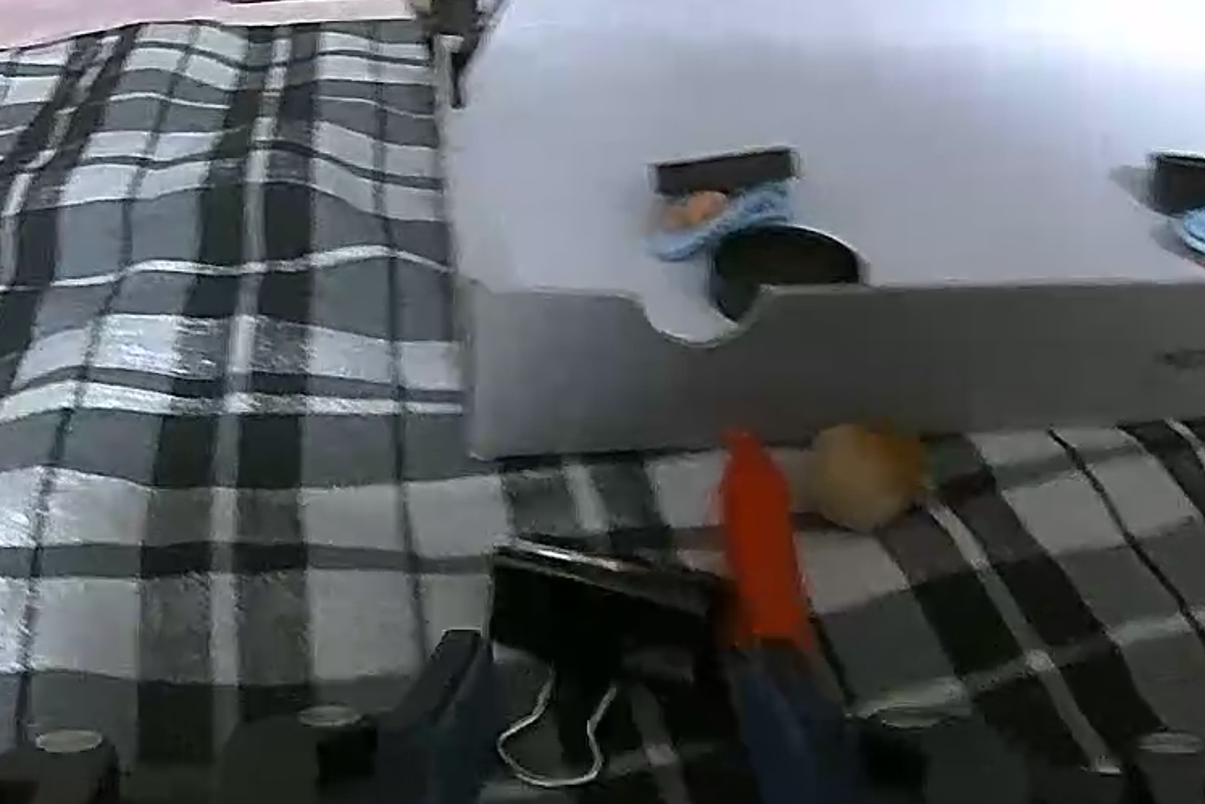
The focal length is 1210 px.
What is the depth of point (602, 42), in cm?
35.7
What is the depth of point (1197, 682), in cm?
17.2
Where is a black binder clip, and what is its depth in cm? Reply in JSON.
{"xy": [605, 601], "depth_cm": 16.7}
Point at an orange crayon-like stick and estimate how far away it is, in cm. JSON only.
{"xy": [762, 544], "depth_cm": 18.8}
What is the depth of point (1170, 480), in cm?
21.1
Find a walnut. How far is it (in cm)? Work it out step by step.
Pixel: (871, 472)
Edges: (841, 527), (863, 428)
Size in pixels = √((863 − 841)² + (527 − 428)²) = 101 px
Physical size ≈ 1.7 cm
Depth = focal length × physical size ÷ size in pixels = 1210 × 1.7 ÷ 101 = 20.4 cm
